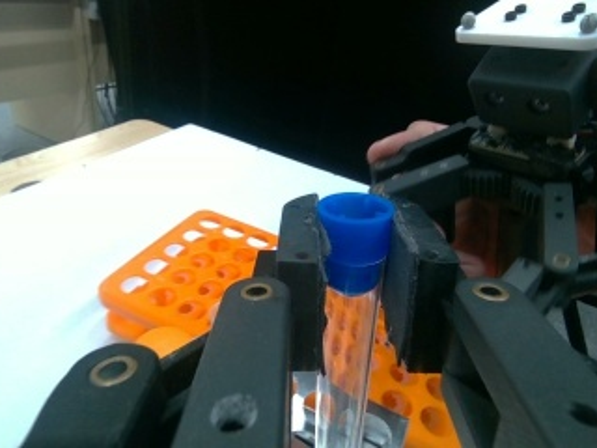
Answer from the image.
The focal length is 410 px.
is the camera less than 20 centimeters away from the blue cap near (357, 245)
True or false?

true

depth from camera for the point at (19, 374)
[centimeters]

approximately 25.7 centimeters

Could you estimate how far the point at (551, 258) is from the camera in centimeters?

approximately 13.6 centimeters

Estimate the distance that separates the point at (497, 336) and the point at (502, 28). [centimeters]

approximately 13.4 centimeters

How far back from the lens is the point at (502, 28) in centimeters?

approximately 14.8 centimeters

From this vantage point, how far off is the point at (472, 262) in centimeters?

approximately 21.4 centimeters

